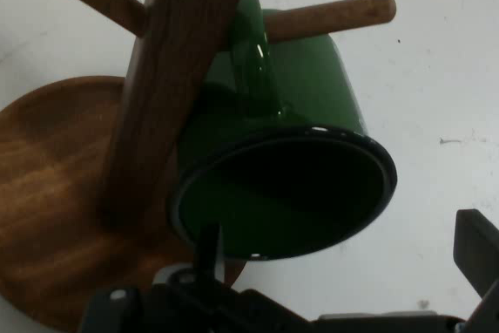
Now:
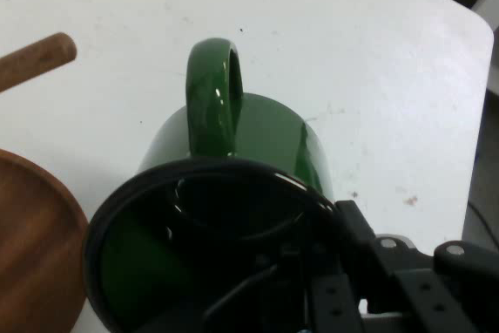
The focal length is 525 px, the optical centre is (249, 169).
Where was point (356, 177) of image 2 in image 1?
[493, 207]
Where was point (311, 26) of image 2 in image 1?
[461, 53]
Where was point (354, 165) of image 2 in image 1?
[492, 194]
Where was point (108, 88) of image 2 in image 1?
hidden
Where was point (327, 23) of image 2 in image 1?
[476, 53]
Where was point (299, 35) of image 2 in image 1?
[450, 59]
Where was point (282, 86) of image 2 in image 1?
[432, 103]
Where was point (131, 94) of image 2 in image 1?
hidden
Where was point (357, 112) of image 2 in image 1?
[498, 144]
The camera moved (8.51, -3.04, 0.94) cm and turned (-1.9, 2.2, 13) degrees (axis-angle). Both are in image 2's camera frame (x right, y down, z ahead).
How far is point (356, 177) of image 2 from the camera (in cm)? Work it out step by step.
In image 1: (493, 207)
Lens distortion: small
Without the rotation = (493, 207) rotated by (1.9, -2.2, -13) degrees = (469, 137)
Parallax in x = 469 - 356 = 113 px
Pixels from centre = 469 - 249 = 220 px
Depth = (focal length * move right - pixels from centre * move ahead) / parallax = (525 * 8.51 - 220 * 0.94) / 113 = (4467.75 - 206.8) / 113 = 4260.95 / 113 = 37.7 cm
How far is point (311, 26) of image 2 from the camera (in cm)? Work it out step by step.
In image 1: (461, 53)
Lens distortion: small
Without the rotation = (461, 53) rotated by (1.9, -2.2, -13) degrees = (407, -6)
Parallax in x = 407 - 311 = 96 px
Pixels from centre = 407 - 249 = 158 px
Depth = (focal length * move right - pixels from centre * move ahead) / parallax = (525 * 8.51 - 158 * 0.94) / 96 = (4467.75 - 148.52) / 96 = 4319.23 / 96 = 45.0 cm
